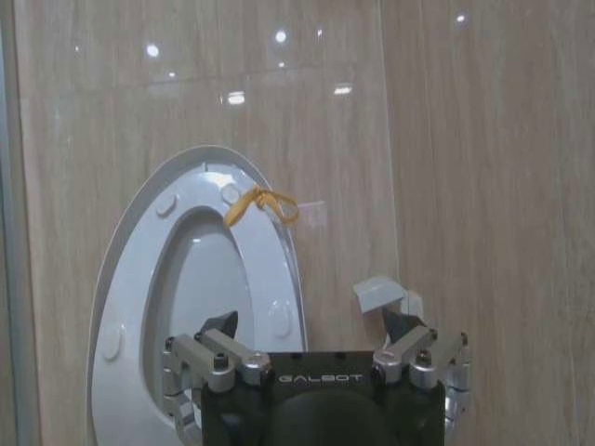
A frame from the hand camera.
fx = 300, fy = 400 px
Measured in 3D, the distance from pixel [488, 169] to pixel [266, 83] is 0.64 metres.
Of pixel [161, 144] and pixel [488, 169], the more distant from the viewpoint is pixel [161, 144].
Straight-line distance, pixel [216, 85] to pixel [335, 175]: 0.40 metres.
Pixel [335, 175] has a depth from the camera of 0.88 metres.
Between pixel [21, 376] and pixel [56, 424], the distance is 0.14 metres.
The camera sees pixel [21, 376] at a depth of 0.82 metres.
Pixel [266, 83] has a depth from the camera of 0.89 metres.
